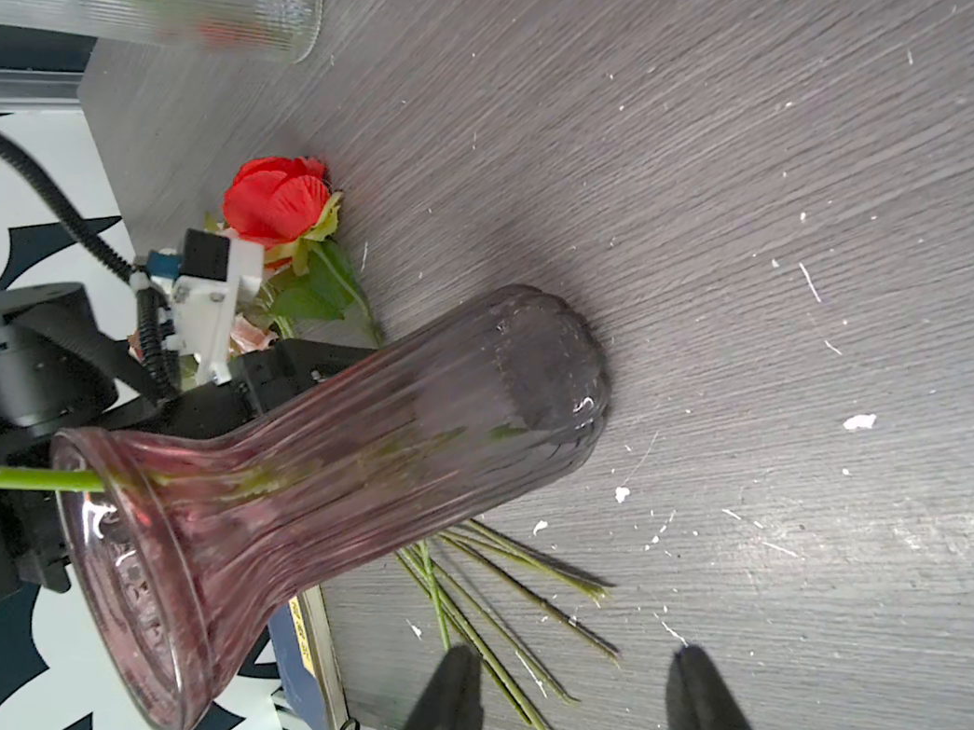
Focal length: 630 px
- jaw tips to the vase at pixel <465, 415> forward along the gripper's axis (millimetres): 159
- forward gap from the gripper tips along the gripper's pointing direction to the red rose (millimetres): 367
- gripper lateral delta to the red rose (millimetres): left: 203
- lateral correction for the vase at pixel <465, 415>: left
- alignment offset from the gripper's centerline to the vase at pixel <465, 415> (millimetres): left: 45, down: 66
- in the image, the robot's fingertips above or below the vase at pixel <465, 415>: below
